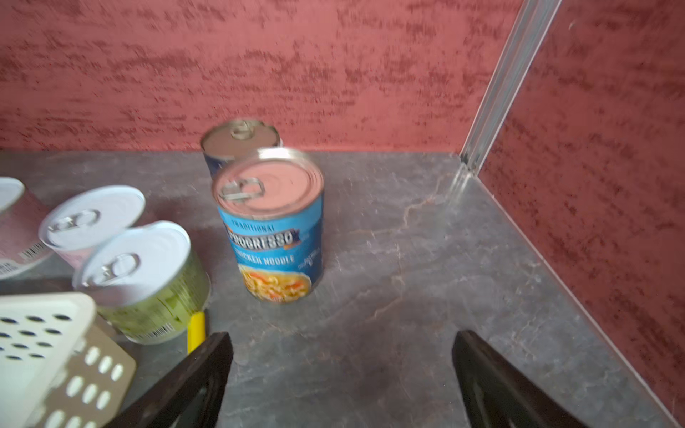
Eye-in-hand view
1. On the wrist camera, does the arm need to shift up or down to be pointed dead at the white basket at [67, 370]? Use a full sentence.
In my own camera frame, to point at the white basket I have to go down.
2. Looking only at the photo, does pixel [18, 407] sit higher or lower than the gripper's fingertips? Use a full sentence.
Pixel [18, 407] is lower in the photo.
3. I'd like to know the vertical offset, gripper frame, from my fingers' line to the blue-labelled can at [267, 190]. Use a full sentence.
On the wrist cam picture, the blue-labelled can at [267, 190] is away from where the fingers aim, vertically, by 0.019 m up.
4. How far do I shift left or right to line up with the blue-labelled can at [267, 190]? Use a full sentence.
Seen from the wrist camera, the blue-labelled can at [267, 190] is offset from the fingertips by 0.055 m left.
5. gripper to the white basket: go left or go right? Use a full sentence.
In the photo, the white basket is found to the left of the gripper.
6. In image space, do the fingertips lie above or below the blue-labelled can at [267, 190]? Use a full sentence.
In the picture, the fingertips are below the blue-labelled can at [267, 190].
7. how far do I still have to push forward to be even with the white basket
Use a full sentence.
Ignoring sideways offset, the white basket is ahead of the fingertips along the approach axis by 0.019 m.
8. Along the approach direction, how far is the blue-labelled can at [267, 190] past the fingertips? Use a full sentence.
Counting only the direction the gripper points, the blue-labelled can at [267, 190] is ahead of the jaw tips by 0.106 m.
